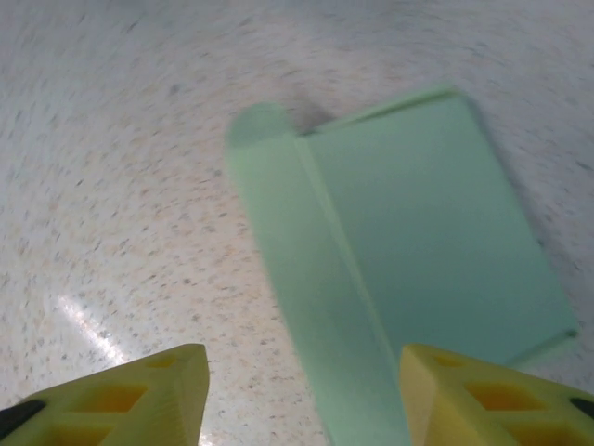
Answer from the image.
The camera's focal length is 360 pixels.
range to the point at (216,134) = 252 mm.
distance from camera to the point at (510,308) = 188 mm.
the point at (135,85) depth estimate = 261 mm.
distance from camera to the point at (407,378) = 88 mm.
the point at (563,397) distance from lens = 64 mm.
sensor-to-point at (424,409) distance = 77 mm.
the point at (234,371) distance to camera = 223 mm.
